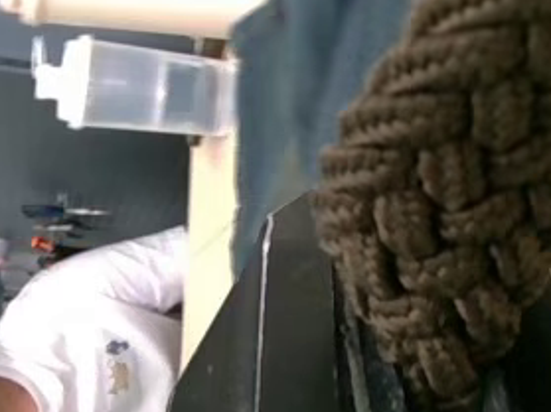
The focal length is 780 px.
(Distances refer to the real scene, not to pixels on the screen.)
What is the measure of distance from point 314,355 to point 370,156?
0.053 feet

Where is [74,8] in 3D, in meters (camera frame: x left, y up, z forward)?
(0.141, 0.140, 0.547)

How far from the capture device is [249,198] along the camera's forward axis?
22.64 inches

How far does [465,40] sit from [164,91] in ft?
1.957

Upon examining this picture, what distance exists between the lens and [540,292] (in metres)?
0.063

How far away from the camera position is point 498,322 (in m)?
0.061

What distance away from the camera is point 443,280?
0.197 feet

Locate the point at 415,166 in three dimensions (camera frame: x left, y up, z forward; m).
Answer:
(-0.011, 0.003, 0.058)

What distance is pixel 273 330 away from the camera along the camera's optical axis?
6.4 centimetres

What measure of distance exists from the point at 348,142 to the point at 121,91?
589 millimetres

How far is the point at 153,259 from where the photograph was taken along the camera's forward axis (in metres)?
1.027

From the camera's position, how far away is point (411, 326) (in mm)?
62

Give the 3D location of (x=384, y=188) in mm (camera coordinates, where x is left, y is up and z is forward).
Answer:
(-8, 1, 60)

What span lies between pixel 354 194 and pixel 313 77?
1.235 feet

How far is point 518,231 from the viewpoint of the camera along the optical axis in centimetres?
5.9

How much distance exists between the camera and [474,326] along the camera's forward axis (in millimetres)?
61

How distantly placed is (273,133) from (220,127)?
15.3 cm
